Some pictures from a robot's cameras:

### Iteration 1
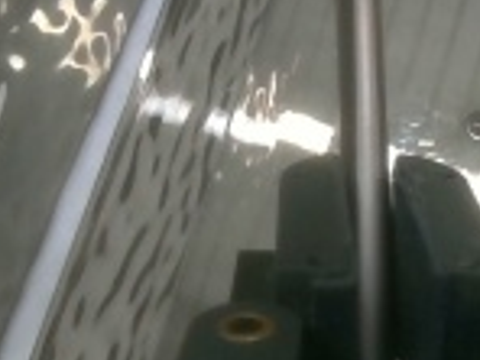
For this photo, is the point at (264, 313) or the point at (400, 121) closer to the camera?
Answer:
the point at (264, 313)
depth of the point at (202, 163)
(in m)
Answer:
about 0.212 meters

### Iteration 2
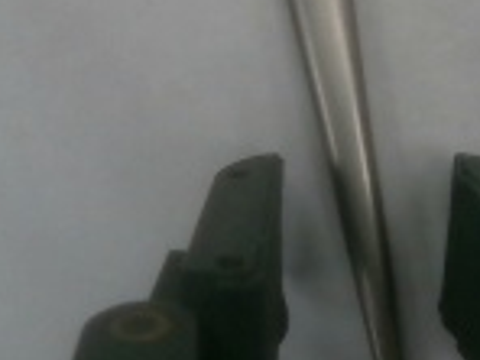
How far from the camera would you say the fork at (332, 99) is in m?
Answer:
about 0.110 meters
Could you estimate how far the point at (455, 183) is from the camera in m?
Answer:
about 0.087 meters

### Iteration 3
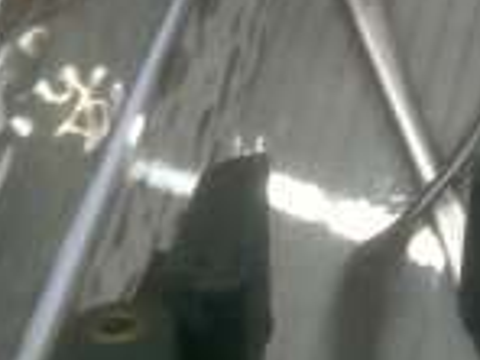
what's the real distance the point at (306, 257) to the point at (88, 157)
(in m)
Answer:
about 0.081 meters
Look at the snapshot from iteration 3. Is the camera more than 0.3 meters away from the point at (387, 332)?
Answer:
no
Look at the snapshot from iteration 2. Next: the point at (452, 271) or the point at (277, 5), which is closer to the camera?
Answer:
the point at (452, 271)
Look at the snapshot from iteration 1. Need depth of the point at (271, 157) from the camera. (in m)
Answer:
about 0.223 meters
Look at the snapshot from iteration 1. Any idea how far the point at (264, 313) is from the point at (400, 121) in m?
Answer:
about 0.155 meters
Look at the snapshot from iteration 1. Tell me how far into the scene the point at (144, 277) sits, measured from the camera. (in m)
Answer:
about 0.192 meters
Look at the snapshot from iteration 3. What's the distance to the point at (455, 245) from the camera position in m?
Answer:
about 0.226 meters
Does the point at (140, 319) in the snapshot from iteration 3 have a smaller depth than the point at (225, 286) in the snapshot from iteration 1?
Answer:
yes
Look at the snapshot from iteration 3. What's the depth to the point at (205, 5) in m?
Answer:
about 0.192 meters
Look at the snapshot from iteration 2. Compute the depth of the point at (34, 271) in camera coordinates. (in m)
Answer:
about 0.123 meters
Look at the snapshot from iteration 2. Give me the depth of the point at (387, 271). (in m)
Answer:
about 0.112 meters
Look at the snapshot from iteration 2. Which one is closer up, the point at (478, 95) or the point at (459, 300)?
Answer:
the point at (459, 300)
